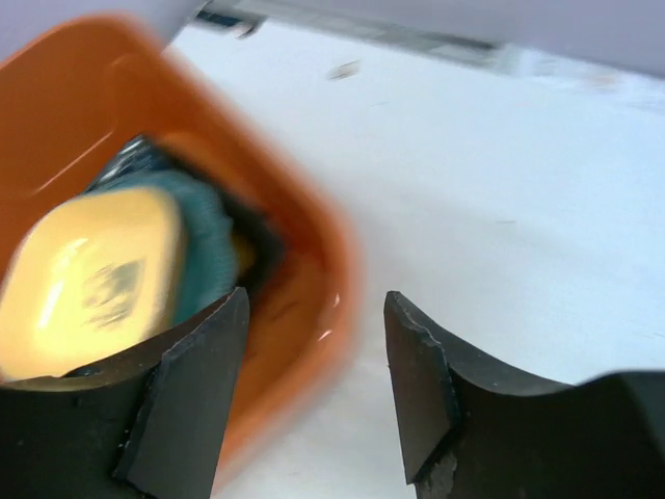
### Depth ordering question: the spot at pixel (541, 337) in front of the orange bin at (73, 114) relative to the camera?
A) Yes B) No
A

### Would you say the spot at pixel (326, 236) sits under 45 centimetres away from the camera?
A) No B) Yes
B

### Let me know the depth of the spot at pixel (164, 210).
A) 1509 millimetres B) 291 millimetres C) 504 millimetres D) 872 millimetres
B

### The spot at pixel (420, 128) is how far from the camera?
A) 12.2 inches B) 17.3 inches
B

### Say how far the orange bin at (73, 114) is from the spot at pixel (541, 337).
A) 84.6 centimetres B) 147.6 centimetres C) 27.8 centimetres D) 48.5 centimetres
D

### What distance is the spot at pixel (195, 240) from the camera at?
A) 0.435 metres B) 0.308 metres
B

